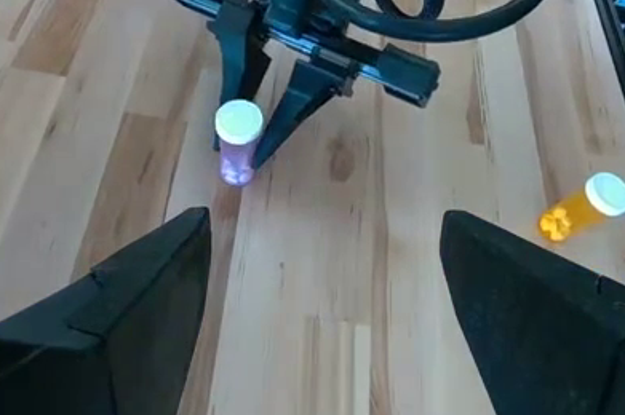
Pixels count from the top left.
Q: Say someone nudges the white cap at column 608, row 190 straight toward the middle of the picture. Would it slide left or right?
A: left
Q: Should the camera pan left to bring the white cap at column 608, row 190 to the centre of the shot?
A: no
